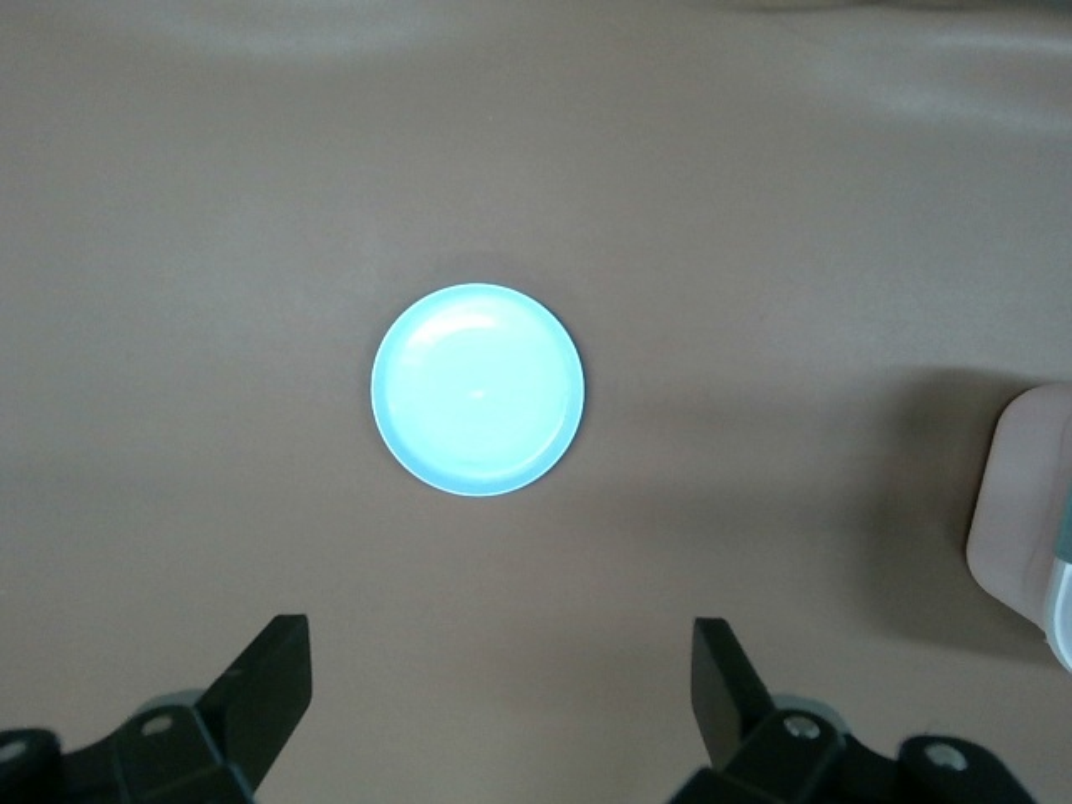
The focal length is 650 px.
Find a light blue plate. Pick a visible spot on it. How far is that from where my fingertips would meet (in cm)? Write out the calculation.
Where the fingertips would meet: at (500, 654), depth ~ 16.4 cm
Light blue plate: at (478, 377), depth ~ 57.6 cm
Forward = object depth - fingertip depth = 57.6 - 16.4 = 41.2 cm
Right of the fingertips ~ -4.6 cm
Down from the fingertips ~ -9.0 cm
Distance = sqrt(forward**2 + right**2 + down**2) = sqrt(41.2**2 + (-4.6)**2 + (-9.0)**2) = 42.4 cm
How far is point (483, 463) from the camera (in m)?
0.584
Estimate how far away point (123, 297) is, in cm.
58.1
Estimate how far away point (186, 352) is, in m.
0.584
